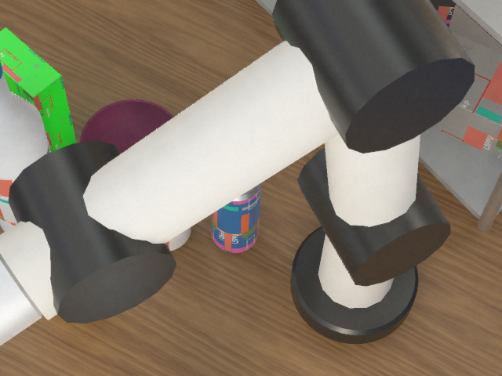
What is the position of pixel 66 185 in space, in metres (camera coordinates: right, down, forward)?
(-0.149, -0.002, 0.913)

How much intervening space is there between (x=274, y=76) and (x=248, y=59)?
1.913 feet

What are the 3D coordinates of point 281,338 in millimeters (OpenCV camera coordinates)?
(33, 162, 1226)

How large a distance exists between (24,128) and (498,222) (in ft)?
1.800

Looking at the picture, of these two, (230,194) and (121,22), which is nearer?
(230,194)

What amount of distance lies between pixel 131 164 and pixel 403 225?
27.1 cm

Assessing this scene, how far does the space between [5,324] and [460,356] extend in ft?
1.740

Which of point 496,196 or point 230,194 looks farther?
point 496,196

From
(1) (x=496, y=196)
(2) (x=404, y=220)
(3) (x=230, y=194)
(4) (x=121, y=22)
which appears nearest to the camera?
(3) (x=230, y=194)

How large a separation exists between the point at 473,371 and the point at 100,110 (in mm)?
509

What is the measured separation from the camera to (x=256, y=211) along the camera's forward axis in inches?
47.32

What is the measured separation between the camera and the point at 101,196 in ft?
2.942

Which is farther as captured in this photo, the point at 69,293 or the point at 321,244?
the point at 321,244

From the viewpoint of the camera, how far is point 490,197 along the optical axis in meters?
1.233

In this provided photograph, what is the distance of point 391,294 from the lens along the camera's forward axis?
1.215m

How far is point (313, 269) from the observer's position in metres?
1.227

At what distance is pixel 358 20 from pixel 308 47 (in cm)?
4.3

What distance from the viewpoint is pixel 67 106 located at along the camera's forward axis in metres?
1.227

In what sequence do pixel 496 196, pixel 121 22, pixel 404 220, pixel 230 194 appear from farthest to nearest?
pixel 121 22, pixel 496 196, pixel 404 220, pixel 230 194

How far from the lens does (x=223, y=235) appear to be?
123.4 centimetres

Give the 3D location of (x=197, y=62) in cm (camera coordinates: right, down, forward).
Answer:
(-6.6, -15.4, 139.2)

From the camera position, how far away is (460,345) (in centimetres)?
122.7

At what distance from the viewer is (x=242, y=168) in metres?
0.847
